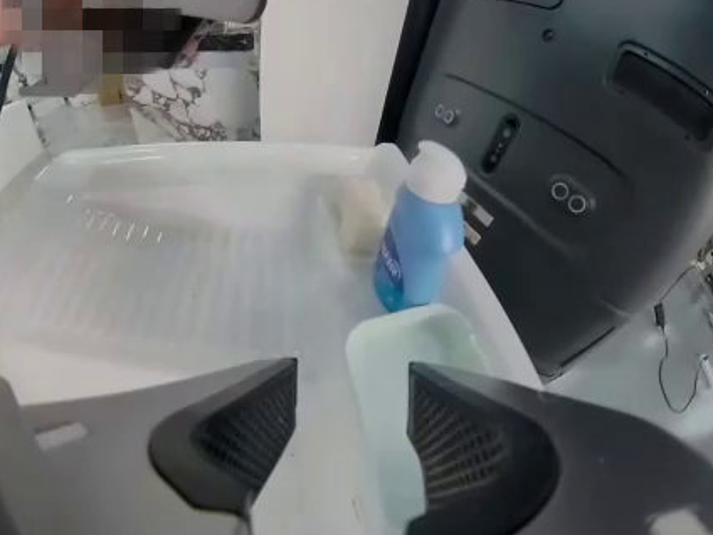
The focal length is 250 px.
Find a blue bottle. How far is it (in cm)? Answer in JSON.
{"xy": [417, 236], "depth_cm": 13.1}
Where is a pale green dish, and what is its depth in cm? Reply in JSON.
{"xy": [396, 404], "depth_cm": 13.8}
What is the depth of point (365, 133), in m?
0.508
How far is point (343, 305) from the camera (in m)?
0.187
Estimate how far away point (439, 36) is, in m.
0.357
